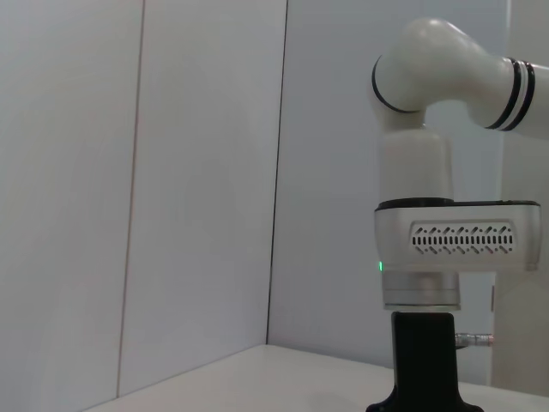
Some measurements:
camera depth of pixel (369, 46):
0.940 m
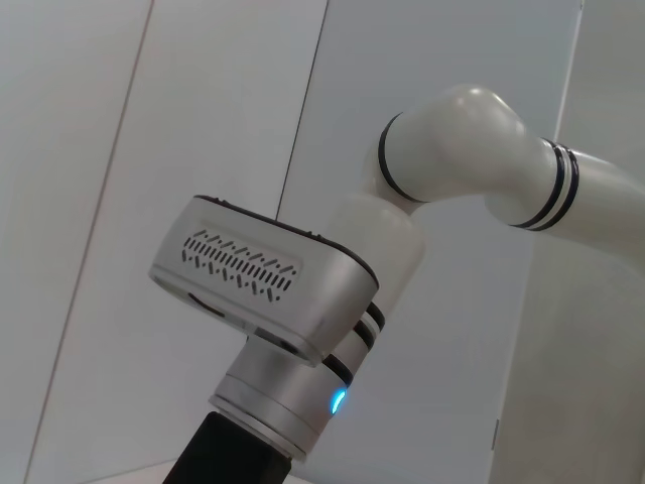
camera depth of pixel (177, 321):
0.766 m
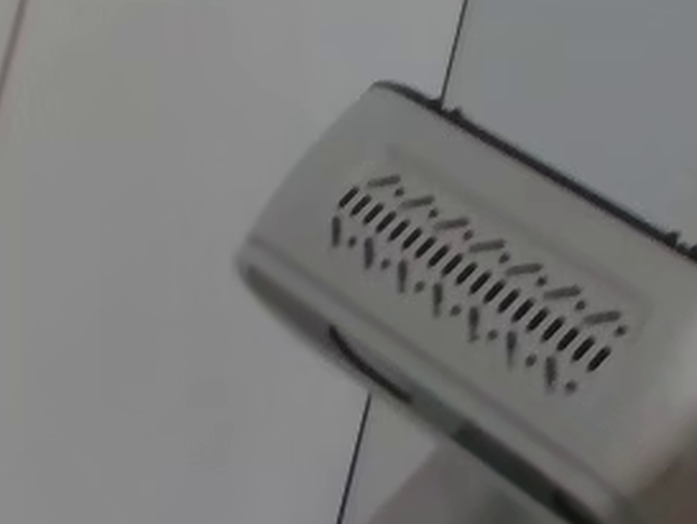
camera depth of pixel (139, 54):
0.711 m
